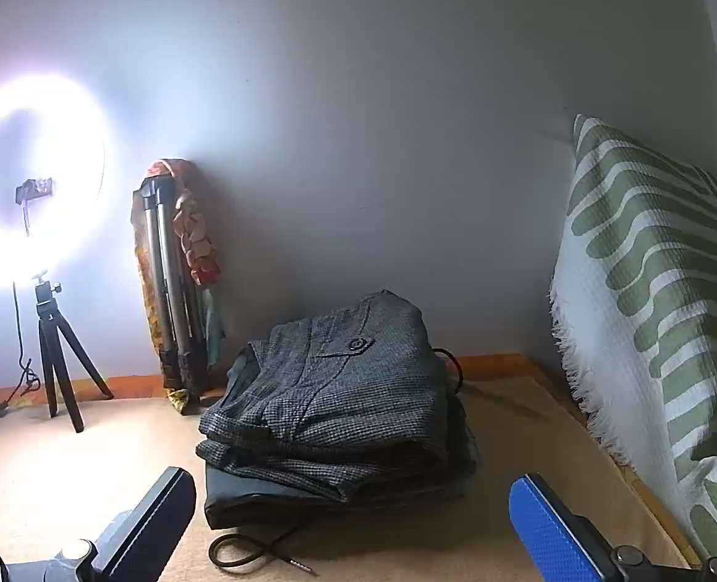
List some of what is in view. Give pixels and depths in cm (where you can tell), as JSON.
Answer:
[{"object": "green-striped pillow", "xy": [686, 333]}, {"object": "black drawstring", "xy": [253, 552], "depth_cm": 25.0}]

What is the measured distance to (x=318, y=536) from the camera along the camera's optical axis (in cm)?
27.4

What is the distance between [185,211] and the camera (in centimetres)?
43.1

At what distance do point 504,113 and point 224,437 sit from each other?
0.538 meters

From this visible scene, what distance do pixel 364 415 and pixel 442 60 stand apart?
46.4 cm

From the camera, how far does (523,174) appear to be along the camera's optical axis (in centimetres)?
52.0

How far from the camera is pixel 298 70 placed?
0.431 metres

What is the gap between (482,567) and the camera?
0.244 meters

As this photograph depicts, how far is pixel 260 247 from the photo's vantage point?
0.511 meters

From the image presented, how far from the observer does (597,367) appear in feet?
1.403

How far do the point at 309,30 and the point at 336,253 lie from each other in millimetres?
317

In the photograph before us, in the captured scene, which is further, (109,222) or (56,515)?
(109,222)

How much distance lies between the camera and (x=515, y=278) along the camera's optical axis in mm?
572

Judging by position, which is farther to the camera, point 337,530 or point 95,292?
point 95,292

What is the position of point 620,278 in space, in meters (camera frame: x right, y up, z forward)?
(0.342, 0.031, 0.417)

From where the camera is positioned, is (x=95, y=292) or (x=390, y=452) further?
(x=95, y=292)

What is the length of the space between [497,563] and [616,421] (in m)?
0.253

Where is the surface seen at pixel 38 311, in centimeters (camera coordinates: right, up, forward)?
(-42.0, -0.5, 37.5)
